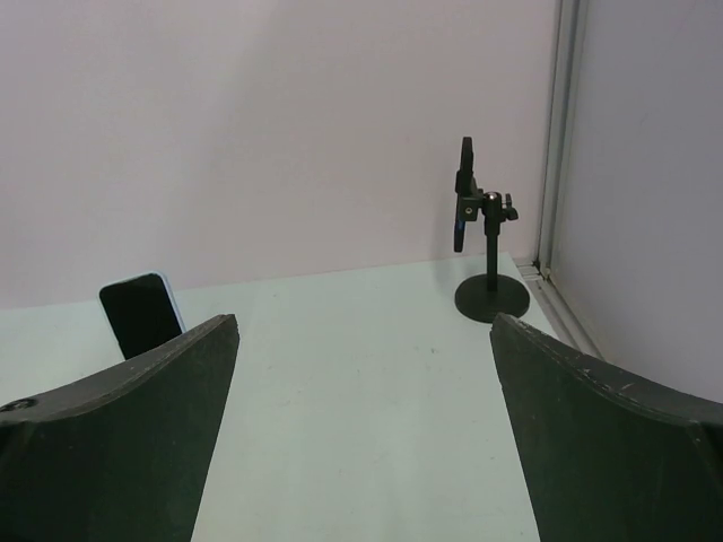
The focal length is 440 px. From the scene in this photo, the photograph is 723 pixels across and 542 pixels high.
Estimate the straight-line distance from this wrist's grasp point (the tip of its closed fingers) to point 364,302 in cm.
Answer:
57.7

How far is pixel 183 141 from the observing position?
2.256 ft

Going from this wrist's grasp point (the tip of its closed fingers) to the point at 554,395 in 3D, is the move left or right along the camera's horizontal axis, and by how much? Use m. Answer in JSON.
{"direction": "right", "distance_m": 0.044}

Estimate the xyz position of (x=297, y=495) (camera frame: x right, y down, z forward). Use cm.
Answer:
(-7.1, 22.8, 45.4)

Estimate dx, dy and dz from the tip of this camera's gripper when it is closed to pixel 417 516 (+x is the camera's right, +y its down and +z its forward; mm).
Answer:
(50, 215, 271)

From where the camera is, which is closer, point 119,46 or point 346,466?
point 346,466

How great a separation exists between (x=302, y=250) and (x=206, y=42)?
13.84 inches

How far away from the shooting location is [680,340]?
44.8 centimetres

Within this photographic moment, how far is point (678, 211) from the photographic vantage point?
43.3cm

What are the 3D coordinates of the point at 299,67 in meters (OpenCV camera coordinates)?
(-0.096, -0.299, 0.634)

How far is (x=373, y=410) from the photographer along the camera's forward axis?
53.6 cm

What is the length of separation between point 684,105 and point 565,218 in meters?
0.310

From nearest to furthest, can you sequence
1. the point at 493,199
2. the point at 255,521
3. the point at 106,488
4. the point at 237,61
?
the point at 106,488 → the point at 255,521 → the point at 493,199 → the point at 237,61

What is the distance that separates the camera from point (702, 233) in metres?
0.404

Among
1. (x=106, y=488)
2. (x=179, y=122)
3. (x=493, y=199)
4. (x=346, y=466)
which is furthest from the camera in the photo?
(x=179, y=122)

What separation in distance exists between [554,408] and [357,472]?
0.412 metres

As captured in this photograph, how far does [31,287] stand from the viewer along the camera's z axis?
0.823 meters

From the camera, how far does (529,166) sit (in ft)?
2.366

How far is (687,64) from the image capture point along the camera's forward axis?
0.400m

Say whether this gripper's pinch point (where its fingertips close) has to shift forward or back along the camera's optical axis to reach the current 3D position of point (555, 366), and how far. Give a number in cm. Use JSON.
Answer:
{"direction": "back", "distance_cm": 5.0}

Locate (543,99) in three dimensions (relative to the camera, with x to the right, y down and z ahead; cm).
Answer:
(26.9, -26.5, 66.6)

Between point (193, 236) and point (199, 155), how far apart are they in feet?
0.489

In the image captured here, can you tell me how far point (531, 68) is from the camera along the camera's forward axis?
0.641 metres

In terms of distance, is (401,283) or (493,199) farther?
(401,283)

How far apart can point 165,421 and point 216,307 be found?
699 mm

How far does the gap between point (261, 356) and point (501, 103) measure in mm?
521

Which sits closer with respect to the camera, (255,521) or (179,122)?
(255,521)
